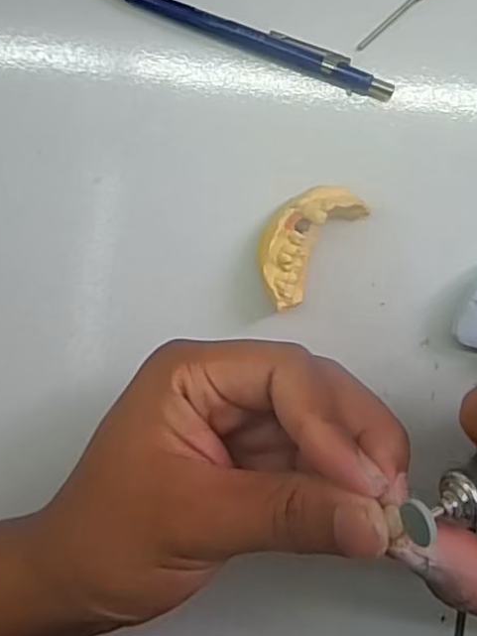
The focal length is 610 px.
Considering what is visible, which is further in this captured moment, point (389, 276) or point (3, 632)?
point (389, 276)

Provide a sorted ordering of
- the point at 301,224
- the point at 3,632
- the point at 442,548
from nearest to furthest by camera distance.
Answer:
the point at 442,548, the point at 3,632, the point at 301,224

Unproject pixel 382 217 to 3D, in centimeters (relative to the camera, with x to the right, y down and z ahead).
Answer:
(6.4, -4.5, 26.4)

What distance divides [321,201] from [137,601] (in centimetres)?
15.2

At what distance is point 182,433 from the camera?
0.636 feet

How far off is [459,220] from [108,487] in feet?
0.58

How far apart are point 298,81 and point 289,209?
0.06m

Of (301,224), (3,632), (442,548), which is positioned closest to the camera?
(442,548)

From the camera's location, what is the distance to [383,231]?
26.5cm

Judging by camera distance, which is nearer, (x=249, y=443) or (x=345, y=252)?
(x=249, y=443)

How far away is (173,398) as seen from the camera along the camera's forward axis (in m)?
0.19

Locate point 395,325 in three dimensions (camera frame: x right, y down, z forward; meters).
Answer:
(0.071, 0.003, 0.271)

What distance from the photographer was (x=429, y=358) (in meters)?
0.27

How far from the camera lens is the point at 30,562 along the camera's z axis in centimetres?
20.7

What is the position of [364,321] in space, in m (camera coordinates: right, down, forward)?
(0.057, 0.001, 0.272)

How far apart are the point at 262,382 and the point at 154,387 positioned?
0.04 m

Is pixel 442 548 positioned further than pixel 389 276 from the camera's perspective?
No

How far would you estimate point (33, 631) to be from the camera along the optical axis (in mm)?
215

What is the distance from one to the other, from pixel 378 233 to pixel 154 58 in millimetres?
126

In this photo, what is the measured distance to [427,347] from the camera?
0.889 ft

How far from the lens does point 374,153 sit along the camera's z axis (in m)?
0.26

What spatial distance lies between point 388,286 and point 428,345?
33mm

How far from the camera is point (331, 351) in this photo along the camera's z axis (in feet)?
0.91
